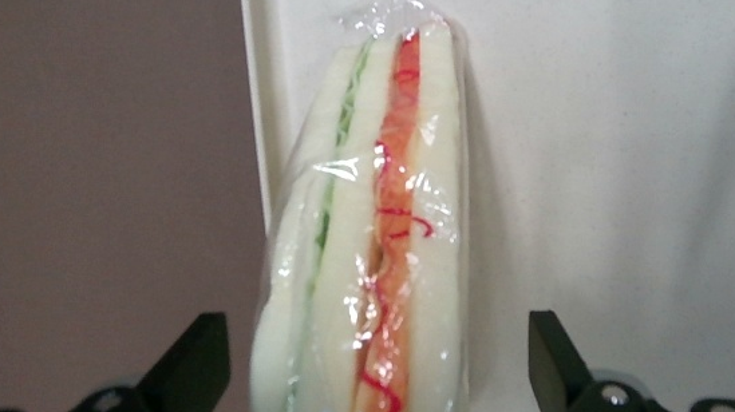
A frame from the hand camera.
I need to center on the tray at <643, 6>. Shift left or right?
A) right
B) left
A

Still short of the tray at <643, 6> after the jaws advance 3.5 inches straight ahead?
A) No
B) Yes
A

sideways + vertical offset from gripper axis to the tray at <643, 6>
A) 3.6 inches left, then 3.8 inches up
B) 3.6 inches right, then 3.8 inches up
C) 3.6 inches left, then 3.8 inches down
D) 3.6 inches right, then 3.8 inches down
B

